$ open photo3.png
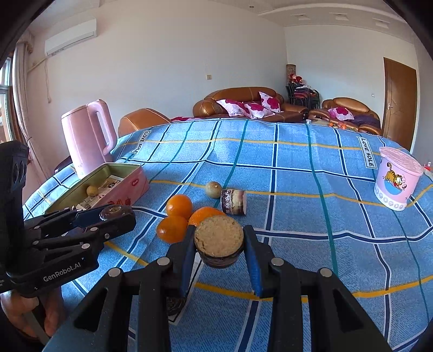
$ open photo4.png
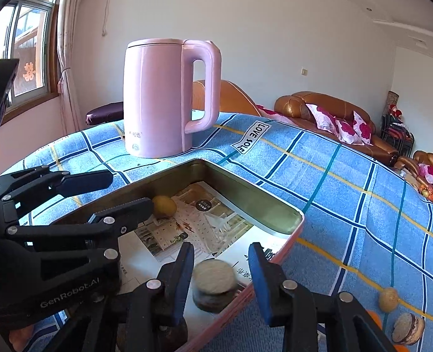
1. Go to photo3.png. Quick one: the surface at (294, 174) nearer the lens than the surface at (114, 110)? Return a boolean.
True
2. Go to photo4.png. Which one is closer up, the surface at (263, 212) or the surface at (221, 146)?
The surface at (263, 212).
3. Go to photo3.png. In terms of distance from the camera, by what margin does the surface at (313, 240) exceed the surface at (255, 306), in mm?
45 mm.
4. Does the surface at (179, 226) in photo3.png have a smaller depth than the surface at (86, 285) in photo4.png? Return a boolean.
False
